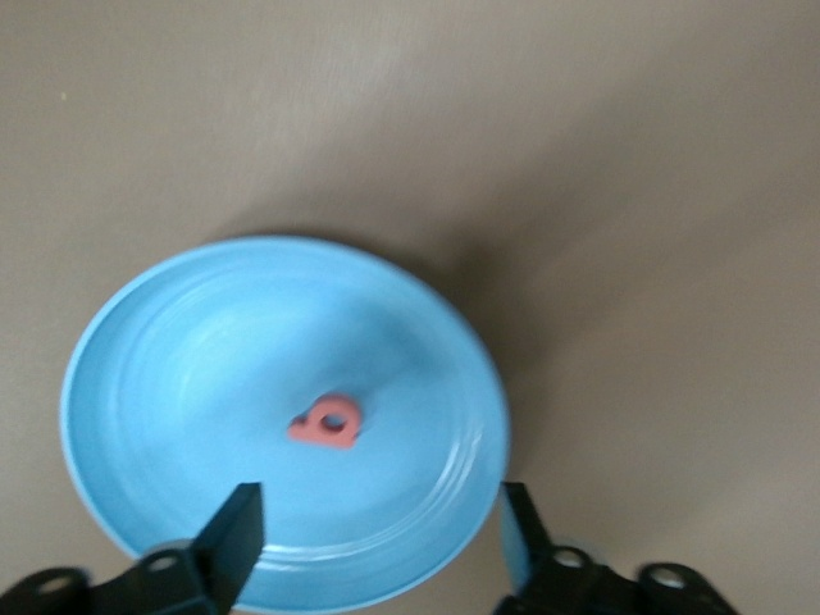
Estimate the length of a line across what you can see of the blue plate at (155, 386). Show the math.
Physical size ≈ 19.3 cm
Opposite edges: (88, 327), (485, 519)
Apparent size = √((485 − 88)² + (519 − 327)²) = 441 px
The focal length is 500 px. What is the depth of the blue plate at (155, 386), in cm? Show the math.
Distance from the camera = focal length × physical size ÷ apparent size = 500 × 19.3 ÷ 441 = 21.9 cm
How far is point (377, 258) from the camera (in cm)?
22.0
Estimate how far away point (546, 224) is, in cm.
21.7
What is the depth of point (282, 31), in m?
0.189
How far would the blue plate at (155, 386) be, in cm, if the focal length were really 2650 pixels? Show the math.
Distance from the camera = focal length × physical size ÷ apparent size = 2650 × 19.3 ÷ 441 = 116.0 cm
